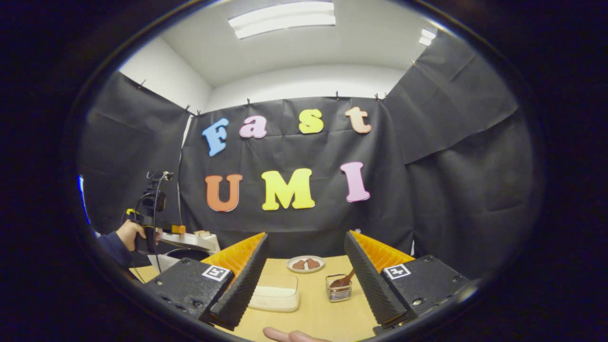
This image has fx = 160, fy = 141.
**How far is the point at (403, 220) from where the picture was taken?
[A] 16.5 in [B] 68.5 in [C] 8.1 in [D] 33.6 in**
[D] 33.6 in

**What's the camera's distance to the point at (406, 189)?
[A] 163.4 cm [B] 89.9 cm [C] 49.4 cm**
[B] 89.9 cm

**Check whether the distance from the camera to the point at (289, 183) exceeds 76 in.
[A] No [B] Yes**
[A] No

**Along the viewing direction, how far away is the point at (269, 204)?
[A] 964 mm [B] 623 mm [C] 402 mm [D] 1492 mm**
[A] 964 mm

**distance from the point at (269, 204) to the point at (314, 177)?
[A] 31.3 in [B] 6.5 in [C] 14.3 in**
[C] 14.3 in

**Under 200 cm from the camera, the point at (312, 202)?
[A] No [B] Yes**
[B] Yes

